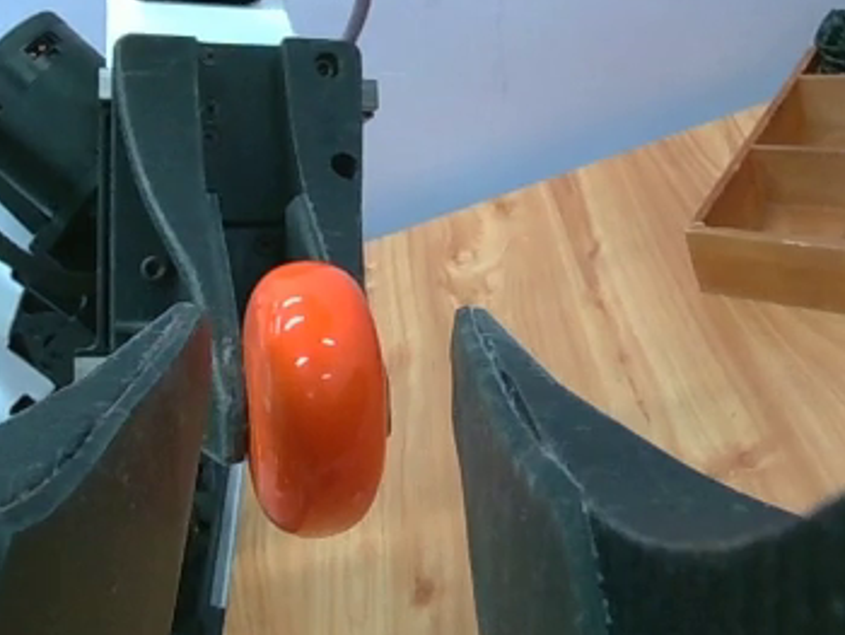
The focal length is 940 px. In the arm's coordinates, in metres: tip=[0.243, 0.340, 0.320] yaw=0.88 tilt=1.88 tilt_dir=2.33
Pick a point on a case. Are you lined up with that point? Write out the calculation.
Case: pixel (317, 394)
Spot straight below the gripper: (344, 362)
Gap right in the picture ≈ -0.006 m
Gap up in the picture ≈ -0.004 m
Picture right, in the arm's axes = (cos(yaw), sin(yaw)) = (cos(0.88), sin(0.88)) = (0.637, 0.771)
Picture up, in the arm's axes = (-sin(yaw), cos(yaw)) = (-0.771, 0.637)
Move = gap right · picture right + gap up · picture up = -0.006 · (0.637, 0.771) + (-0.004) · (-0.771, 0.637) = (-0.001, -0.007) m
Goal = tip + move = (0.243, 0.340) + (-0.001, -0.007) = (0.242, 0.333) m
Length of the move = √((-0.001)² + (-0.007)²) = 0.007 m
Lined up (within 0.02 m)? 0.007 < 0.02, so yes
